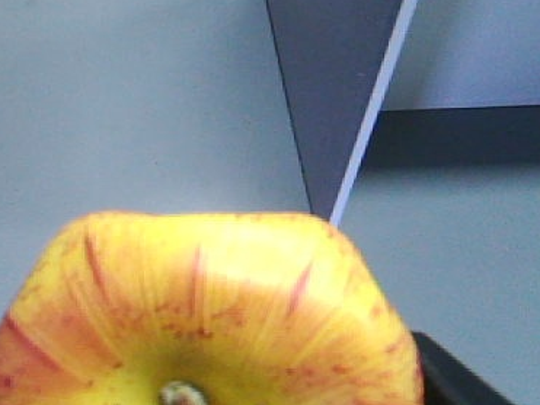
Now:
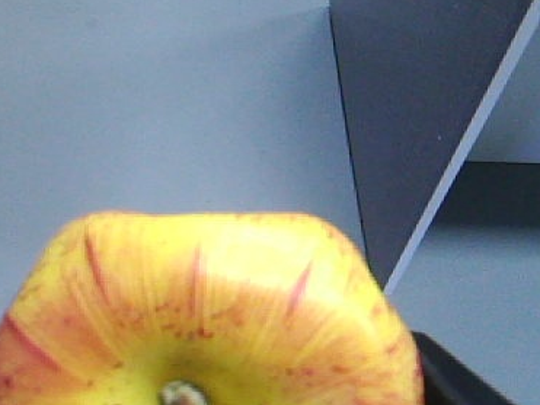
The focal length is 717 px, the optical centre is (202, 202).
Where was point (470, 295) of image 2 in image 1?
[408, 231]
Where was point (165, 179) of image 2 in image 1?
[113, 146]
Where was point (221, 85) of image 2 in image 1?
[162, 54]
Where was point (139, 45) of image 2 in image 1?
[79, 21]
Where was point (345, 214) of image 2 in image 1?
[288, 167]
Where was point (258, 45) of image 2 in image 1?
[195, 15]
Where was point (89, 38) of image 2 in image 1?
[30, 17]
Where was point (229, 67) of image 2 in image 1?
[169, 37]
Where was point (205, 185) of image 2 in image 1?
[153, 148]
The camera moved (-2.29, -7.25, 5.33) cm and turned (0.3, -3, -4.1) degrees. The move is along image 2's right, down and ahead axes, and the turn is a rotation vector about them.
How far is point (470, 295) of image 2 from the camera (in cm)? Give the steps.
Same point in image 1: (408, 231)
Lens distortion: small
Without the rotation = (408, 231) rotated by (-0.3, 3, 4.1) degrees = (447, 252)
Shift in y = 252 - 295 = -43 px
Pixels from centre = 252 - 202 = 50 px
Depth = (focal length * move down - pixels from centre * move ahead) / shift = (717 * (-7.25) - 50 * 5.33) / (-43) = (-5198.25 - 266.5) / (-43) = -5464.75 / (-43) = 127.1 cm
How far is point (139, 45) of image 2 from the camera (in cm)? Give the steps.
Same point in image 1: (79, 21)
Lens distortion: small
Without the rotation = (79, 21) rotated by (-0.3, 3, 4.1) degrees = (130, 19)
Shift in y = 19 - 45 = -26 px
Pixels from centre = 19 - 202 = -183 px
Depth = (focal length * move down - pixels from centre * move ahead) / shift = (717 * (-7.25) - (-183) * 5.33) / (-26) = (-5198.25 - (-975.39)) / (-26) = -4222.86 / (-26) = 162.4 cm
